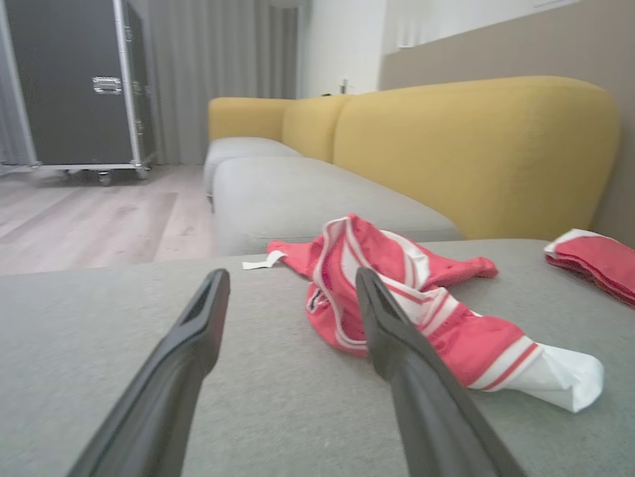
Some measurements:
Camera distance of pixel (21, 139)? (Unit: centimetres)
288.8 cm.
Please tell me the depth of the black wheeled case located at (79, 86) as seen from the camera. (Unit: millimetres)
2078 mm.
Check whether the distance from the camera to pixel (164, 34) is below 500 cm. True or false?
True.
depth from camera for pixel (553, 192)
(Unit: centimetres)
76.6 cm.
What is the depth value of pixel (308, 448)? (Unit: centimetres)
19.1 cm.
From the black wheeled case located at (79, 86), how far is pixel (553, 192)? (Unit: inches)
106.2 in.
